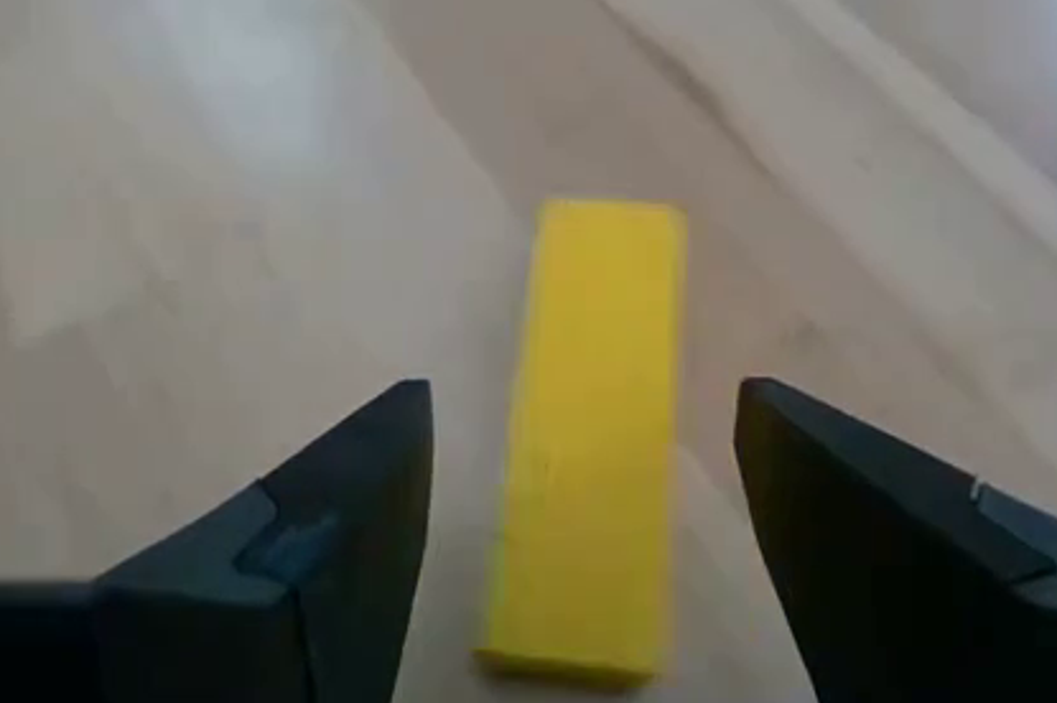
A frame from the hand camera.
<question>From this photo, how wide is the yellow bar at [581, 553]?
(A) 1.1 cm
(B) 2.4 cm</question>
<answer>B</answer>
